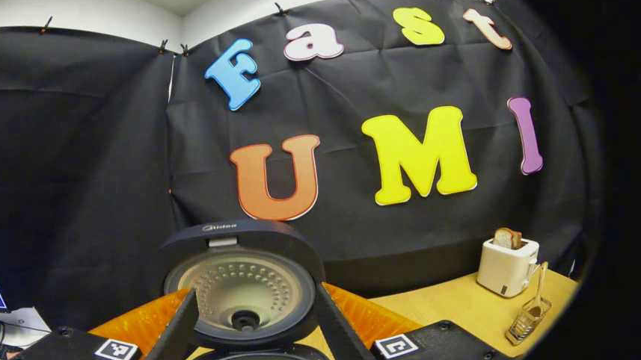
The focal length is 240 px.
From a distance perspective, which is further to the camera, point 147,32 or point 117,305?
point 147,32

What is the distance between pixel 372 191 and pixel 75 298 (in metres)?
1.02

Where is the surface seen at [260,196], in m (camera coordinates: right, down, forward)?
(-0.188, 0.058, 0.733)

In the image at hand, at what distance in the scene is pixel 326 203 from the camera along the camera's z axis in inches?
27.61

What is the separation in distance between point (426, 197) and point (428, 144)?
6.66 inches

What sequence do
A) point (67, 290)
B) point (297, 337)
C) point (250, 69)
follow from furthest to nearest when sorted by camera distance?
1. point (250, 69)
2. point (67, 290)
3. point (297, 337)

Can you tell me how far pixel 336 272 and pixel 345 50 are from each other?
81.5 centimetres

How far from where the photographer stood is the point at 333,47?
70.4 cm

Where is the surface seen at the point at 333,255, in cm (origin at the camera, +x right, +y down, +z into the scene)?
(4.7, 25.2, 68.2)

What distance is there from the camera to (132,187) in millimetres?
622

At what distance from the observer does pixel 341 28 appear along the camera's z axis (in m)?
0.70

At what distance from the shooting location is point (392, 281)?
668mm

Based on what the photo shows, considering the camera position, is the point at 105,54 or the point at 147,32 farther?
the point at 147,32

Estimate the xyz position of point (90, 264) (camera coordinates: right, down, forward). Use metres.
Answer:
(-0.691, 0.307, 0.430)

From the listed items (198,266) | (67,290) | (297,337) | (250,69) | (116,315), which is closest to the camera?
(198,266)

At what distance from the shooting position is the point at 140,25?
30.40 inches

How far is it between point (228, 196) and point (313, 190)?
284 millimetres

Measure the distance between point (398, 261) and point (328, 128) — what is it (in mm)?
502

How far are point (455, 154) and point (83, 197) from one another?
115.5 cm

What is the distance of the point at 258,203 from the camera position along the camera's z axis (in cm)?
73.0

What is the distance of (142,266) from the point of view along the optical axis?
584 mm

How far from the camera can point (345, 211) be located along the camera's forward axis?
0.69m
